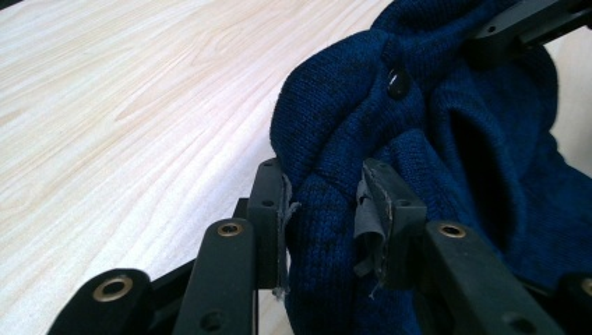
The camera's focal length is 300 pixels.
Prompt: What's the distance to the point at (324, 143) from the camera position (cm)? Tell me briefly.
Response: From where the picture was taken, the point at (324, 143) is about 9.0 centimetres away.

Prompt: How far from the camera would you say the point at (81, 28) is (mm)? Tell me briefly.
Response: Seen from the camera, the point at (81, 28) lies at a depth of 263 millimetres.

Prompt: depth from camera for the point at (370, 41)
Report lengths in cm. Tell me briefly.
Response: The point at (370, 41) sits 9.3 centimetres from the camera.

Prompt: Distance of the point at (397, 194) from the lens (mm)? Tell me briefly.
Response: The point at (397, 194) is at a depth of 77 millimetres.

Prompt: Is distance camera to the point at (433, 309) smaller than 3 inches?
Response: yes

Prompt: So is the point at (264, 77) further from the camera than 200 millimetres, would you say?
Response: yes

